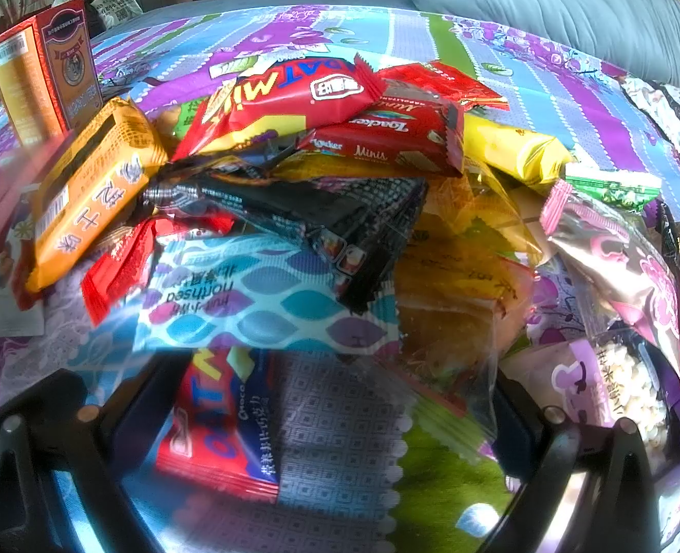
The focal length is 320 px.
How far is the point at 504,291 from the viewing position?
9.3cm

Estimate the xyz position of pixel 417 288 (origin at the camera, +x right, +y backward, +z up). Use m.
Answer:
(0.023, -0.091, -0.003)

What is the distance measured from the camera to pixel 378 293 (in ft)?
0.252

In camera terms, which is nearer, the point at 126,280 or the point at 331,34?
the point at 126,280

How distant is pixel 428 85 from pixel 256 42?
24.5 cm

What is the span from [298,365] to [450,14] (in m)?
0.741

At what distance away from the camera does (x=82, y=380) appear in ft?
0.264

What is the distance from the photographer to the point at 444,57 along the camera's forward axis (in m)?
0.288

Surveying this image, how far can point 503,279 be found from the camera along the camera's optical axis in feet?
0.307

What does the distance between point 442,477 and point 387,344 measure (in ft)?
0.174

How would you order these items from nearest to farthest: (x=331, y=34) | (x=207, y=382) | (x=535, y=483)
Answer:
(x=535, y=483) → (x=207, y=382) → (x=331, y=34)

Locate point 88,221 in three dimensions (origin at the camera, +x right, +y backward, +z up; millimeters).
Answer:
(-100, -95, 21)

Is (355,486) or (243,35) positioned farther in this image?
(243,35)

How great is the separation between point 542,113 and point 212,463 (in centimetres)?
34.7

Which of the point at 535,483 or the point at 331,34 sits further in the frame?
the point at 331,34

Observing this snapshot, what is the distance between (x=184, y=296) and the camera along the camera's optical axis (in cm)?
7.9

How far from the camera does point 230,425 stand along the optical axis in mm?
79

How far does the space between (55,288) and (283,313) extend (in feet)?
0.445

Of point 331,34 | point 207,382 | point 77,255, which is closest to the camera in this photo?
point 207,382

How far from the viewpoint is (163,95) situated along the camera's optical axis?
8.02 inches

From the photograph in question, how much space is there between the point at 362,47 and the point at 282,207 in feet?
1.058

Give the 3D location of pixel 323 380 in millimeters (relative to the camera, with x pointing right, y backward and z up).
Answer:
(-5, -98, -34)

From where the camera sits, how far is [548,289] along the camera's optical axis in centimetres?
11.6
